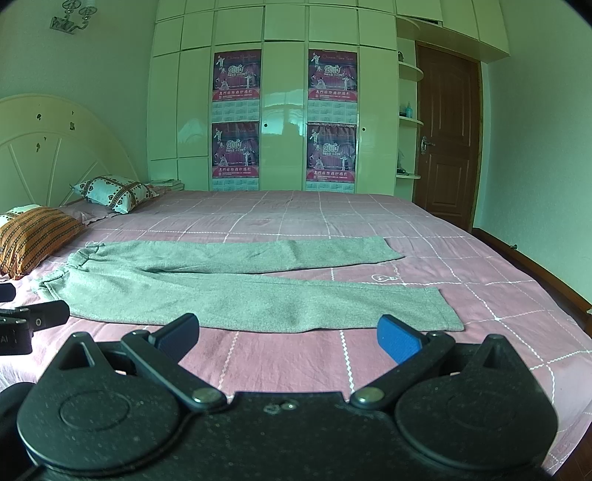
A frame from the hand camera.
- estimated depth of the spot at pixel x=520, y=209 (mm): 2040
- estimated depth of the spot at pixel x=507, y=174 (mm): 2173
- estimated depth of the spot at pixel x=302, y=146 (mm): 2075
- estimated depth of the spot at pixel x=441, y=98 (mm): 2276
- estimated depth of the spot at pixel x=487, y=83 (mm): 2108
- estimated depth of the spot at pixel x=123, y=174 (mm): 1681
